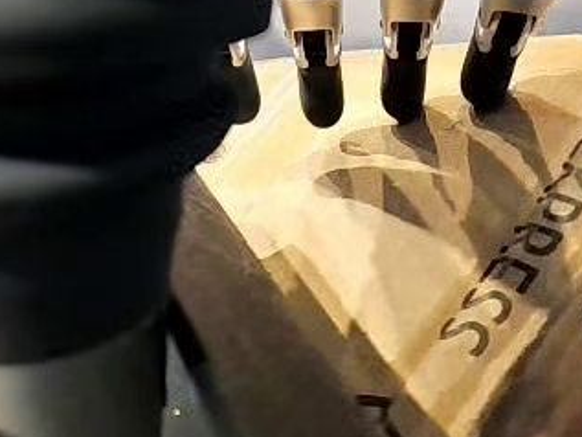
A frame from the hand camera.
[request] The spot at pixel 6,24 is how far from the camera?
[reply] About 4.5 centimeters from the camera.
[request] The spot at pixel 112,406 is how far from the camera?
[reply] About 7.1 centimeters from the camera.
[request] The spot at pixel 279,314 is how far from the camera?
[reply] About 10.4 centimeters from the camera.
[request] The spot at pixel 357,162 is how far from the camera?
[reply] About 16.3 centimeters from the camera.
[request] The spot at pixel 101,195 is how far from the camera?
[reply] About 5.4 centimeters from the camera.
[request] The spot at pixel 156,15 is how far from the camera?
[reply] About 5.0 centimeters from the camera.
